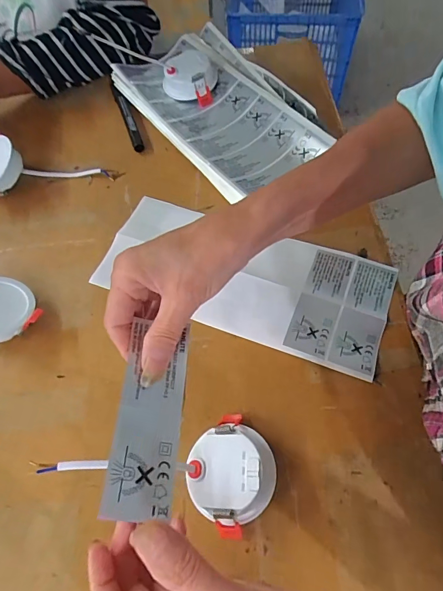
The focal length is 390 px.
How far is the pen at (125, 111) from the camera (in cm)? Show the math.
Edges: (111, 79), (140, 153)
Actual size across the line of sight ≈ 10.7 cm
Size in pixels = sqrt((140 - 111)^2 + (153 - 79)^2) = 79 px
Depth = focal length * actual size / size in pixels = 390 * 10.7 / 79 = 52.8 cm
